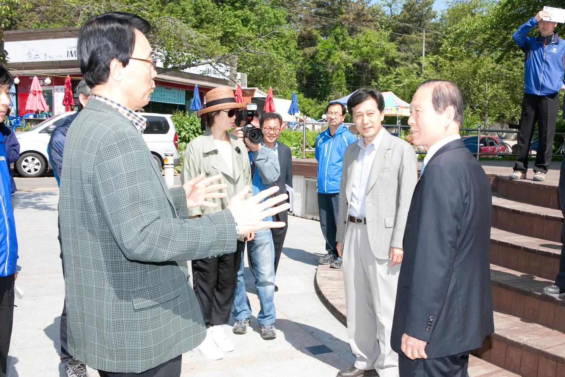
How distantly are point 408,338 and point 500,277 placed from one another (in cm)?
266

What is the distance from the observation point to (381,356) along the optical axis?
3715 mm

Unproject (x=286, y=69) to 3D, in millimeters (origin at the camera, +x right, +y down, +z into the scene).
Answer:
(199, -5646, 23766)

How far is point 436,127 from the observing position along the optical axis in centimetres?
248

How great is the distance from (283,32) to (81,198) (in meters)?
41.5

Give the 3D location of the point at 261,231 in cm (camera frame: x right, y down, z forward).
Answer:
(-20, 40, 461)

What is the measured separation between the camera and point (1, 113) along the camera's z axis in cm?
323

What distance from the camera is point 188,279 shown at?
203 centimetres

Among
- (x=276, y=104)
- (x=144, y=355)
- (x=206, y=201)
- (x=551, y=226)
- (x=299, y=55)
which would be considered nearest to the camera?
(x=144, y=355)

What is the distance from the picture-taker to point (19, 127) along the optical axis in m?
17.7

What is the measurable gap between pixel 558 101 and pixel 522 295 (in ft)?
10.6

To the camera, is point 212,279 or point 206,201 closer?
point 206,201

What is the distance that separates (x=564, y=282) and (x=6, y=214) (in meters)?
4.01

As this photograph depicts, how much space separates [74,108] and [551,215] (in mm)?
22390

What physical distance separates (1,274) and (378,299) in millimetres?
2484

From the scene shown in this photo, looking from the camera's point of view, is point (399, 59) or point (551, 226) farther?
point (399, 59)

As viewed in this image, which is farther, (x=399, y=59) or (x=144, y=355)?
(x=399, y=59)

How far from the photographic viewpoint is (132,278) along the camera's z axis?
5.81 feet

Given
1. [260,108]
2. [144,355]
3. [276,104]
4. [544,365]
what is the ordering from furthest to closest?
[276,104], [260,108], [544,365], [144,355]

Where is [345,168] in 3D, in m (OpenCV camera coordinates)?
(0.54, -0.17, 4.27)

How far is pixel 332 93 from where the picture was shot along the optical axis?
53.3 metres

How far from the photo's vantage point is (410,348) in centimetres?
234

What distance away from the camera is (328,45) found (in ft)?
176
